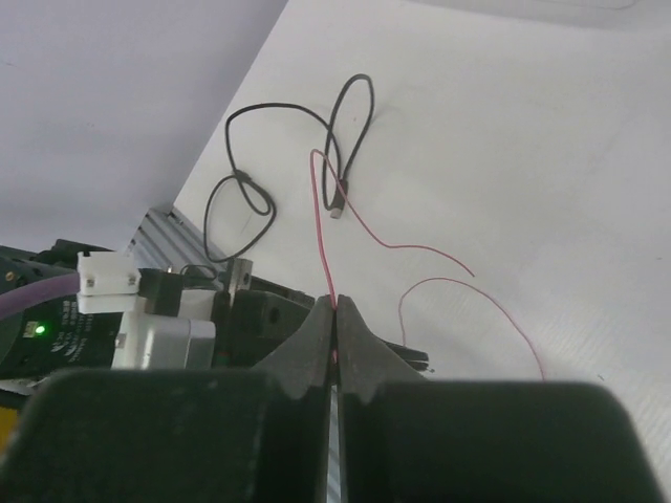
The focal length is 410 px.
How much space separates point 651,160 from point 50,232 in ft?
2.80

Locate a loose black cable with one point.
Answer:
(239, 176)

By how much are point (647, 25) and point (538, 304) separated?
288mm

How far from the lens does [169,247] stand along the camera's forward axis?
2.397 feet

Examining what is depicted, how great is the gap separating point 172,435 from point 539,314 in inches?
15.92

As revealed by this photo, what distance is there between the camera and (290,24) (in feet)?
2.29

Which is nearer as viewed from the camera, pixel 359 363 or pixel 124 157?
pixel 359 363

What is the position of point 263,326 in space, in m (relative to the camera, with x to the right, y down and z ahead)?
(-0.035, 0.034, 0.198)

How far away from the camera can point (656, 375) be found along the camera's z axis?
0.32 metres

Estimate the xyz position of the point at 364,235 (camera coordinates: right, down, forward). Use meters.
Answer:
(0.034, -0.027, 0.508)

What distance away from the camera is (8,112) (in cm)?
59.6

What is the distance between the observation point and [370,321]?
475 mm

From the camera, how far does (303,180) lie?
588 millimetres

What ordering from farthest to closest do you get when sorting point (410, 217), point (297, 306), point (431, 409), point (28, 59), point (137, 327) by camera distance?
1. point (28, 59)
2. point (410, 217)
3. point (297, 306)
4. point (137, 327)
5. point (431, 409)

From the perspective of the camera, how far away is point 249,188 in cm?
65.2

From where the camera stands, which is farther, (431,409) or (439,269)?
(439,269)

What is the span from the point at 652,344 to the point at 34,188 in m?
0.84

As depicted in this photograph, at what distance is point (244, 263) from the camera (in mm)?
211
